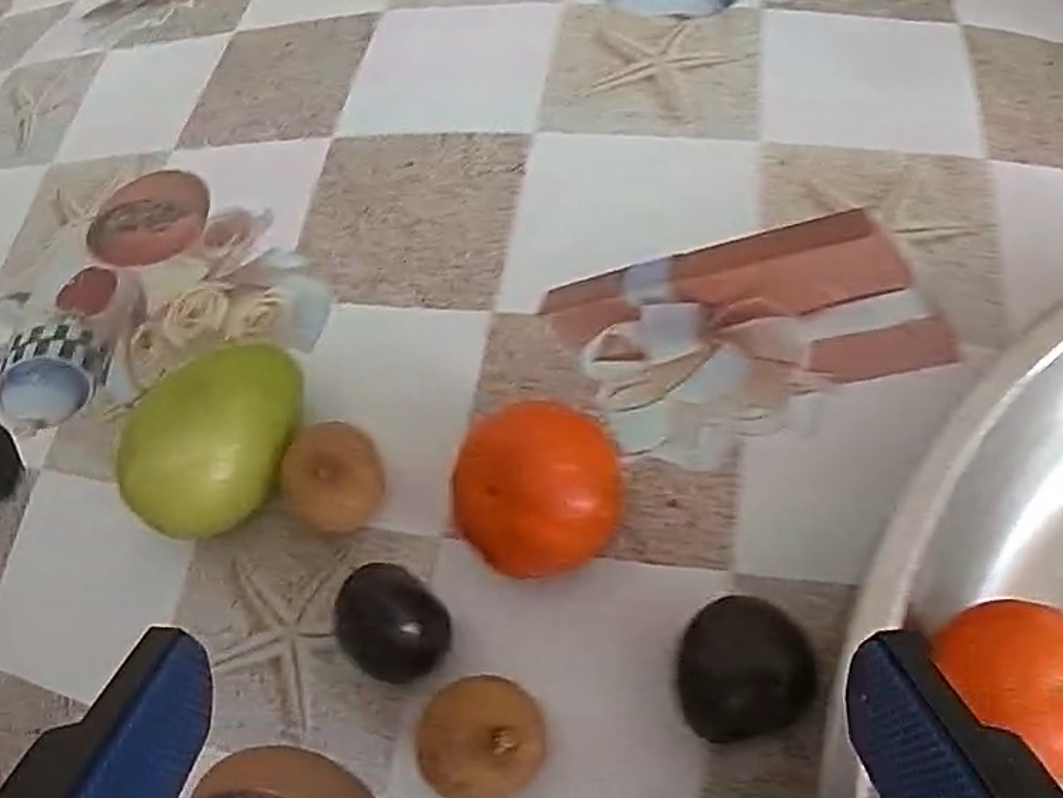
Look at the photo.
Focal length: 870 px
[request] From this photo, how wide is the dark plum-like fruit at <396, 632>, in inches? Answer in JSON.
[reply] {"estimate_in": 1.0}
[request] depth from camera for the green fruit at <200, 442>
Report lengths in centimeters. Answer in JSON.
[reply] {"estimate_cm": 18.7}
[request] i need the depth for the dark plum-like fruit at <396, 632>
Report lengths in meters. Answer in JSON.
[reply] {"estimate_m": 0.172}
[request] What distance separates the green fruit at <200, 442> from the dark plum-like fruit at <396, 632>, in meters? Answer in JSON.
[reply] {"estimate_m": 0.062}
